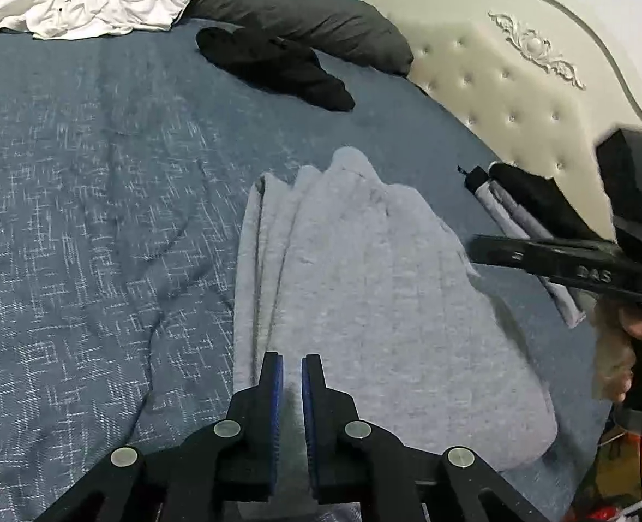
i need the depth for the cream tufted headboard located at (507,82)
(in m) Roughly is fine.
about 0.79 meters
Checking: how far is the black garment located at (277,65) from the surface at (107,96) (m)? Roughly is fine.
about 0.27 meters
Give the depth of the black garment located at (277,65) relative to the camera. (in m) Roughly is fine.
about 0.47 meters
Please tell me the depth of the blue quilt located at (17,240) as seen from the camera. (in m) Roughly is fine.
about 0.15 meters
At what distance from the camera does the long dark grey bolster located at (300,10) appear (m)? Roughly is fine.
about 0.72 meters
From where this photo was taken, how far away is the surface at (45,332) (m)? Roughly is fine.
about 0.14 meters
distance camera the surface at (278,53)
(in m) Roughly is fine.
about 0.46 meters
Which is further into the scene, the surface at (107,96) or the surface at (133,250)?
the surface at (107,96)
